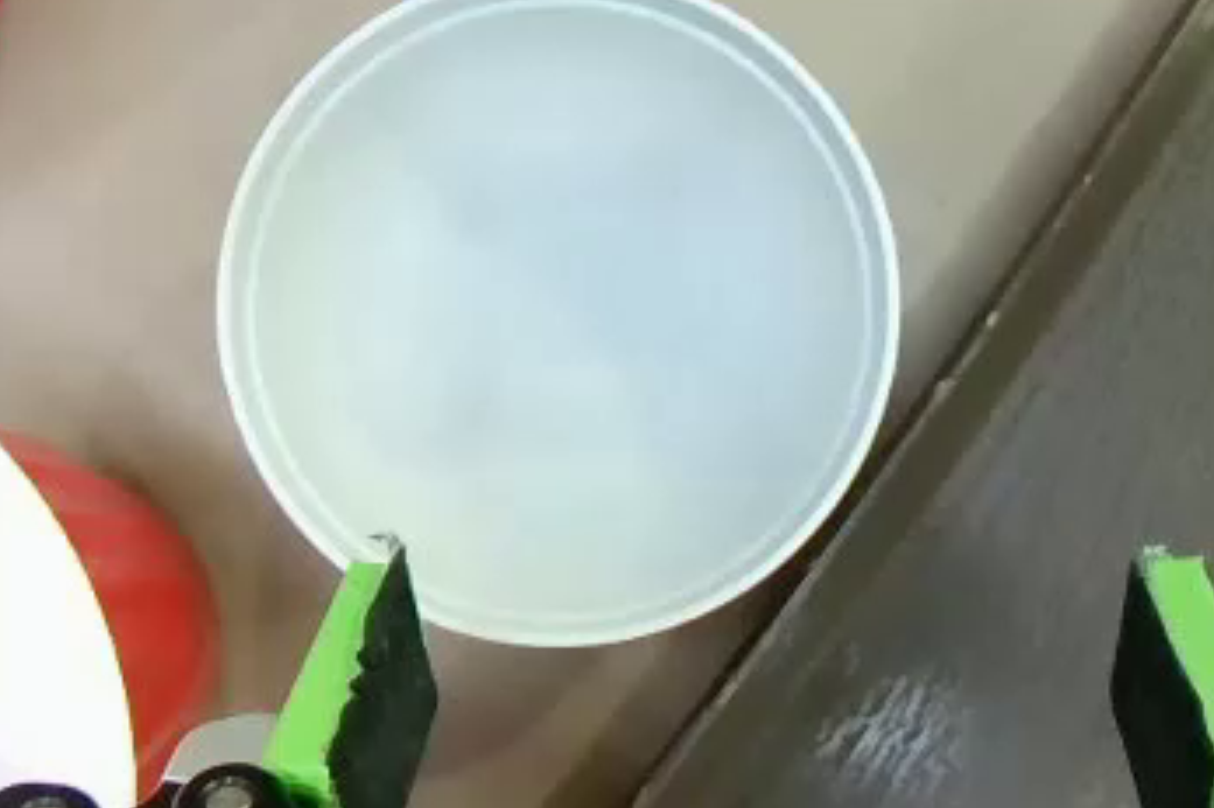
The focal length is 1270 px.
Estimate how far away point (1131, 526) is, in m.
0.254
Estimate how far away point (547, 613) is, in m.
0.200
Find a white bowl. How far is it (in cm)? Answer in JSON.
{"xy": [565, 288], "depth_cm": 25.1}
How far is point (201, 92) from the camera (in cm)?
24.8
